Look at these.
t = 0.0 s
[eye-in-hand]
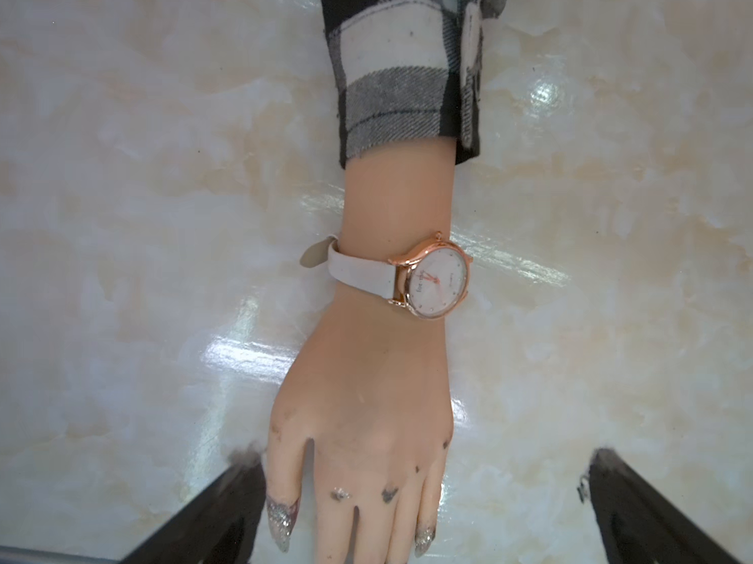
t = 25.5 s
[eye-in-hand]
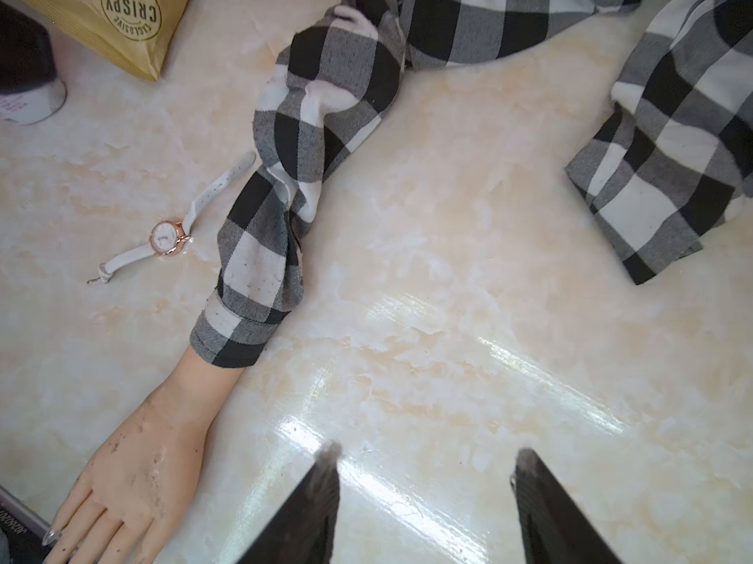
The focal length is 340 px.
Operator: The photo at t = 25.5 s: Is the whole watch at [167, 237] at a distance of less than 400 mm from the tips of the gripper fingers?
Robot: yep
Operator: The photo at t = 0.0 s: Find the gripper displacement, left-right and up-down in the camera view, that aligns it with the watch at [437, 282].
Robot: right: 6 mm, up: 34 mm
